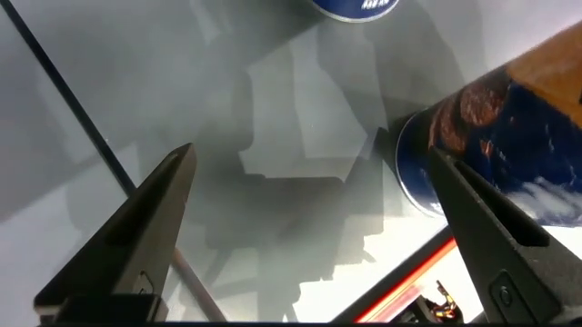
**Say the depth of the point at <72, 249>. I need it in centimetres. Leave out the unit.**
14.9

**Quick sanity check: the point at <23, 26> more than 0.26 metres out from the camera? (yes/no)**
no

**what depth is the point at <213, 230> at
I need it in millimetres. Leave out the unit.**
157

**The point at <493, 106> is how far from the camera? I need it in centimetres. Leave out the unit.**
10.2

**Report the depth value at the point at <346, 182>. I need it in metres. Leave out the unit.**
0.166

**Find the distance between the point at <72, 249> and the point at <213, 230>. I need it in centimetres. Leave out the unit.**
7.0

